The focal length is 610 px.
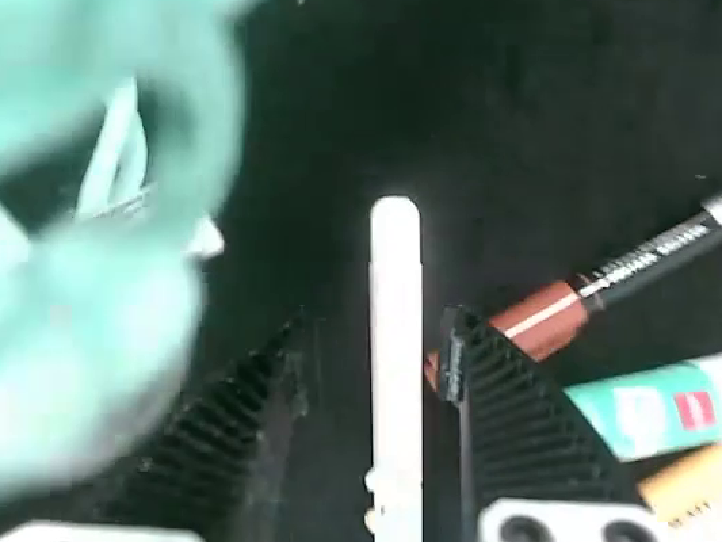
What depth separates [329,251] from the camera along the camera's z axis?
0.15 m

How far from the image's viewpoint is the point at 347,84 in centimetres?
14.0

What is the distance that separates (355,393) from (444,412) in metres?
0.02

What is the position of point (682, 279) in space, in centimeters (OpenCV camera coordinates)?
(8.3, 0.2, 16.0)

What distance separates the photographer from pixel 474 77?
143 mm

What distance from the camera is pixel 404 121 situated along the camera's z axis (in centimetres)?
14.3

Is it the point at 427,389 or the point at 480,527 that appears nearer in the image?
the point at 480,527

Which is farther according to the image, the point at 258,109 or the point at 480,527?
the point at 258,109

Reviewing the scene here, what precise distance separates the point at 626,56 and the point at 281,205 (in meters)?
0.09

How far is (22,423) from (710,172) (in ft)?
0.58

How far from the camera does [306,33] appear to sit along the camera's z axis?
137 millimetres

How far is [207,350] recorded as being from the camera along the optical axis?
14.9 centimetres

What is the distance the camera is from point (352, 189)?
145 millimetres

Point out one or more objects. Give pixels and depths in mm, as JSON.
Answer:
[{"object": "teal-and-white tube", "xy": [660, 404], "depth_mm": 151}, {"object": "white pen", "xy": [396, 344], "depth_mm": 127}, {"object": "blurred mint pouch", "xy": [92, 99], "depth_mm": 133}]

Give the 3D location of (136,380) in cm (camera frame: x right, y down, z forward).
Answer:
(-5.3, 2.6, 14.7)

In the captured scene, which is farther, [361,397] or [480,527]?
[361,397]

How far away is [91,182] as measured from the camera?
13.7 cm

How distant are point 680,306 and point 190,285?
0.12 metres
